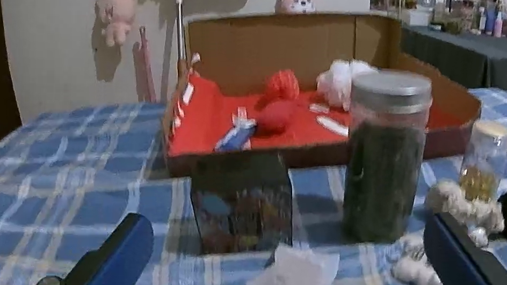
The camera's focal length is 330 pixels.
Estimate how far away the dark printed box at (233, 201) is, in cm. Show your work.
True size ≈ 6.9 cm
Edge pixels: (192, 205), (292, 197)
Apparent size = √((292 − 192)² + (205 − 197)²) = 100 px
Distance from the camera = focal length × true size / apparent size = 330 × 6.9 / 100 = 22.8 cm
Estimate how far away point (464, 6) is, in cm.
120.1
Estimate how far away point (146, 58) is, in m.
1.291
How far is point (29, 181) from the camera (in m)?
0.304
